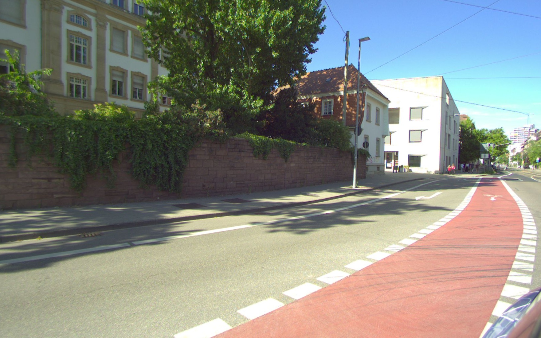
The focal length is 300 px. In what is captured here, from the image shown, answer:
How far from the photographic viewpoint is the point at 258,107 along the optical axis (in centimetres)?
1649

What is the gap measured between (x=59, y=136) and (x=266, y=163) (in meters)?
8.49

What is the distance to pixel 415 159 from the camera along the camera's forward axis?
171 feet

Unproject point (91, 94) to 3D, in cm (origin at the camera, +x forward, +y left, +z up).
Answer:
(2840, 1686, 677)

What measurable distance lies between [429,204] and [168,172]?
973 cm

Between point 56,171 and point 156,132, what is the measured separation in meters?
3.07

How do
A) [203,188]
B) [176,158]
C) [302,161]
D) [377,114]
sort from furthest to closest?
[377,114]
[302,161]
[203,188]
[176,158]

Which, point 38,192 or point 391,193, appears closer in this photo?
point 38,192

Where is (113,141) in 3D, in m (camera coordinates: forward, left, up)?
(9.45, 4.93, 0.82)

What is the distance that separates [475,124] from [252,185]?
7783 centimetres

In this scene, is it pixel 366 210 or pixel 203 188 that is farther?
pixel 203 188

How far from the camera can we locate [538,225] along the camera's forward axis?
314 inches

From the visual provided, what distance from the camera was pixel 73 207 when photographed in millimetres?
8757

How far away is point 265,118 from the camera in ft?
64.6

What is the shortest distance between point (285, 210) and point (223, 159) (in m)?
3.78

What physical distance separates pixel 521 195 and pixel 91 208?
18.7 m

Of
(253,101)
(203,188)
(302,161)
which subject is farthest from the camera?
(302,161)

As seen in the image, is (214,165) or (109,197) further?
(214,165)

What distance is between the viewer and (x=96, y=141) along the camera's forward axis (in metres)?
9.31

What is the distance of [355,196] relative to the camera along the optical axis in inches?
584

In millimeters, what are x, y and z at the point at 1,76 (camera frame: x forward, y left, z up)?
(9747, 8778, 2892)

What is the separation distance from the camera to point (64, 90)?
26.5 metres

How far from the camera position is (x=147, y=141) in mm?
10104
